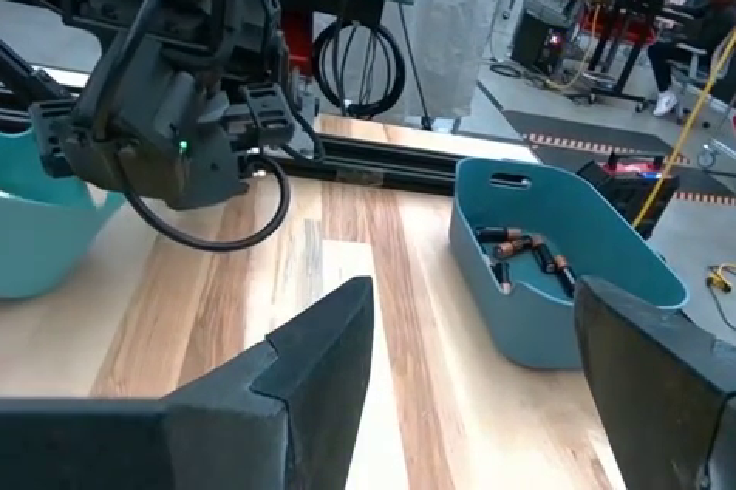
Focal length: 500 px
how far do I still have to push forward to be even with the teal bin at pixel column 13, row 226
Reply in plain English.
In the gripper's forward direction, the gap from the tips to the teal bin at pixel column 13, row 226 measures 15.5 centimeters.
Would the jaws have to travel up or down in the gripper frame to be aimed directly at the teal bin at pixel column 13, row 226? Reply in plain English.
In gripper coordinates, the vertical direction toward the teal bin at pixel column 13, row 226 is down.
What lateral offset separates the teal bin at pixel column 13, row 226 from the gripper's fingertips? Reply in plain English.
The left-right offset of the teal bin at pixel column 13, row 226 with respect to the end effector is 23.5 centimeters left.
